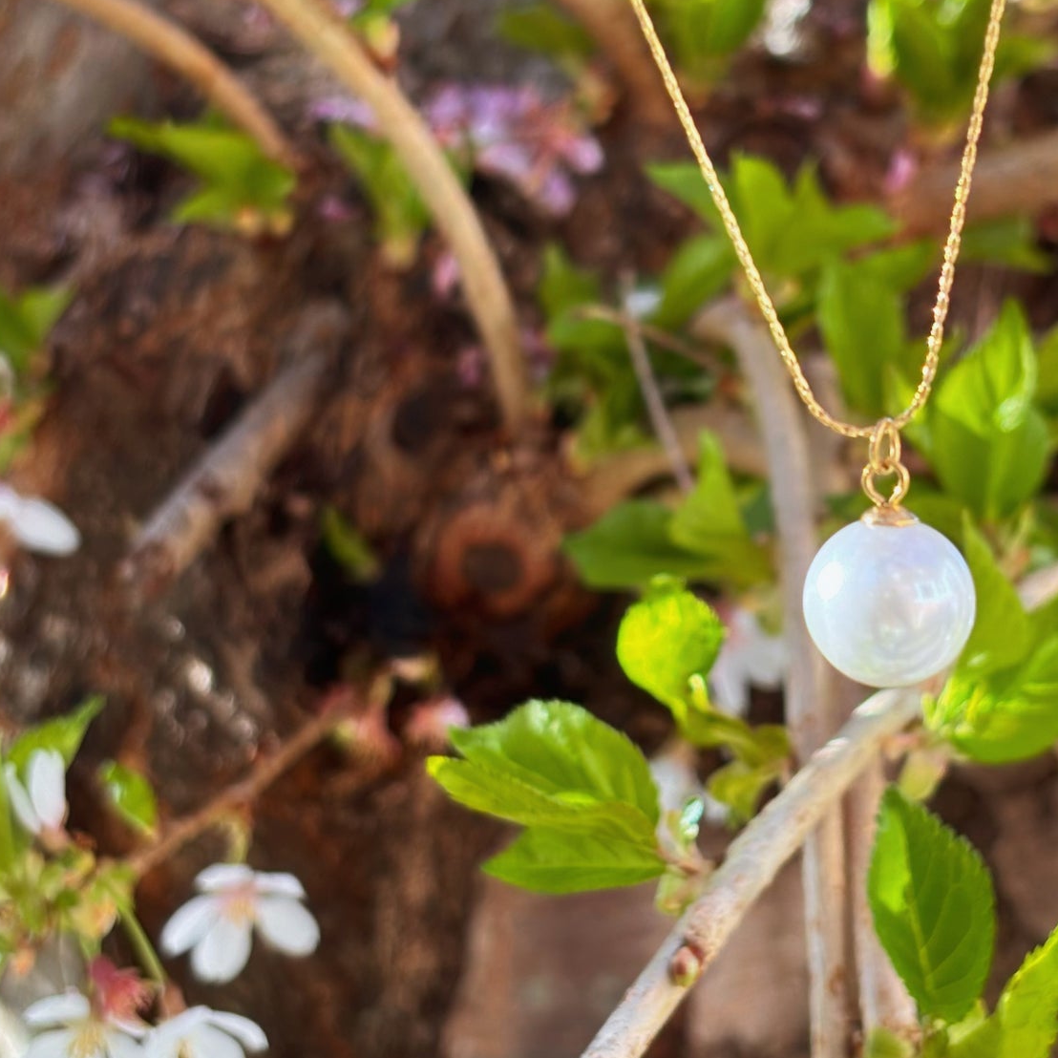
- real length of the green leaf located at (932, 910) in inches?
- 0.7 inches
- What does the green leaf located at (932, 910) measure across in inches?
- 0.3 inches
- Grasp planning: width of the pearl pendant in inches?
- 0.5 inches
- Is the gold pendant loop or is the green leaf located at (932, 910) the farther one from the camera?
- the gold pendant loop
- So how far is the green leaf located at (932, 910) from the thin twig located at (381, 105) in inches?
- 4.1 inches
- how far away is the gold pendant loop located at (886, 467) from the pearl pendant located at (889, 601)
Give it in inches.
- 1.3 inches
